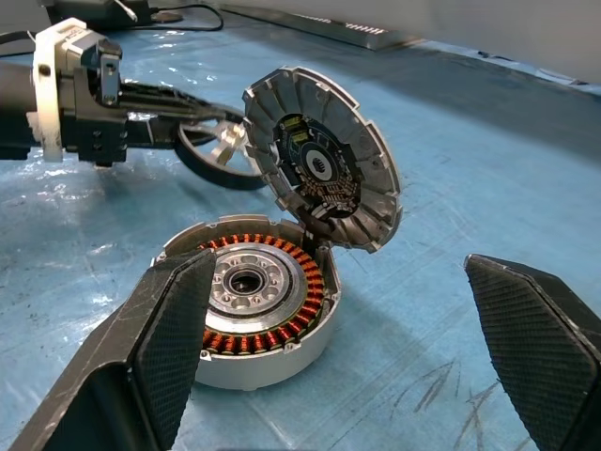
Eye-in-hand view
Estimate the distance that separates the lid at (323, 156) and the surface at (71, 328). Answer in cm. Around 15.6 centimeters, point to point.
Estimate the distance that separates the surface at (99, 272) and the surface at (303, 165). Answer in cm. Around 14.2 centimeters, point to point.
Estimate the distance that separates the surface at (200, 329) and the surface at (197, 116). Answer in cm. Around 20.1 centimeters, point to point.
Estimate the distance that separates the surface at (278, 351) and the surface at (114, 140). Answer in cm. Around 17.4 centimeters, point to point.
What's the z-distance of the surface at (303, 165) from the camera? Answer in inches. 7.0 inches, roughly.
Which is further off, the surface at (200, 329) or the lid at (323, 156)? The lid at (323, 156), it's more distant.
